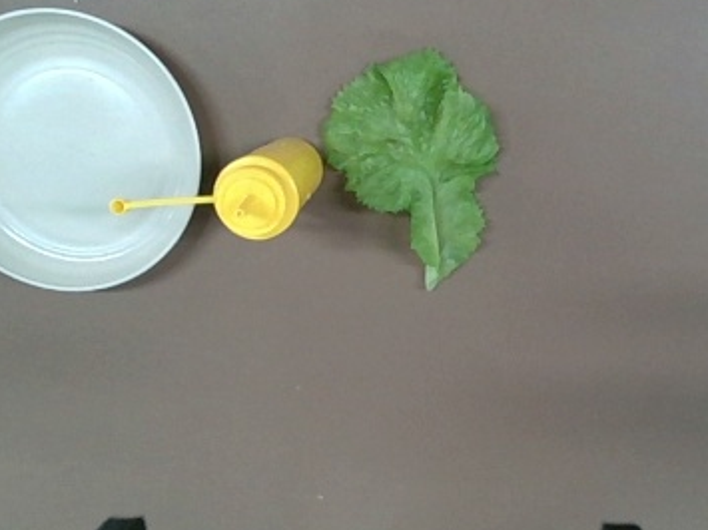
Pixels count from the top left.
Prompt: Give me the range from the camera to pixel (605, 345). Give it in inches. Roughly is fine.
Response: Its depth is about 23 inches.

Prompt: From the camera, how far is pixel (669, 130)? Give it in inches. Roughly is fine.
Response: 22 inches from the camera.

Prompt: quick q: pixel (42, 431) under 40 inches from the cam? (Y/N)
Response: Y

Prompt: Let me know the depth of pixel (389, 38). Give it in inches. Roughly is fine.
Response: Pixel (389, 38) sits about 22 inches away.

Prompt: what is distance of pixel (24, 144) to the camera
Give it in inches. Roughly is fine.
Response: About 23 inches.

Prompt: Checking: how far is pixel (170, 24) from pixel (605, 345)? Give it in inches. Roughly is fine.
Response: The distance is about 16 inches.

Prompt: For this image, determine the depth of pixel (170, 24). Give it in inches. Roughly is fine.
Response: Roughly 22 inches from the viewpoint.

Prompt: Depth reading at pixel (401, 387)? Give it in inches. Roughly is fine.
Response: Maybe 24 inches.

